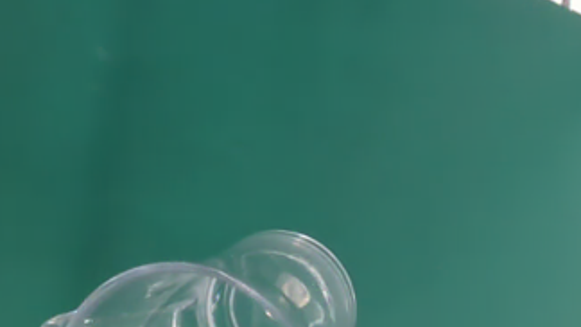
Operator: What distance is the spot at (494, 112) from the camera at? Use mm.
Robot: About 626 mm.
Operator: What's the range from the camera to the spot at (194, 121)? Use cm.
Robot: About 50.3 cm.
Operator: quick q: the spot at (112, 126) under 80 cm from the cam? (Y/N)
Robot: Y.
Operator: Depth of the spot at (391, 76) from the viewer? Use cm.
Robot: About 58.0 cm.
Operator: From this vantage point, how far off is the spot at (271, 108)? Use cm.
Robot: About 53.0 cm.
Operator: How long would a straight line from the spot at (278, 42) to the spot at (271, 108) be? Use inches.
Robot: About 1.8 in.
